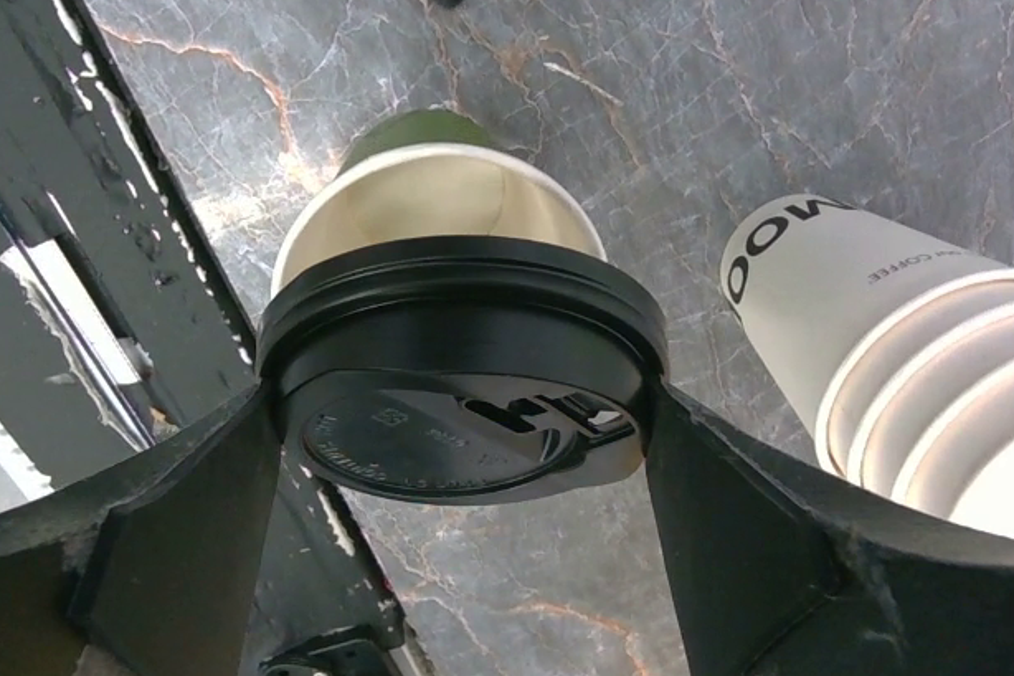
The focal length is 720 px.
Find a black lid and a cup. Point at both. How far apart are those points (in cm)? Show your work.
Black lid: pixel (461, 349), depth ≈ 11.9 cm
Cup: pixel (826, 265), depth ≈ 24.3 cm
Gap across the image ≈ 12.5 cm
Depth gap = 24.3 − 11.9 = 12.4 cm
Distance = √(gap across the image² + depth gap²) = √(12.5² + 12.4²) = 17.6 cm
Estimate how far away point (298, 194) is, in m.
0.281
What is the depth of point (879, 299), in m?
0.212
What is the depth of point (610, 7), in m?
0.259
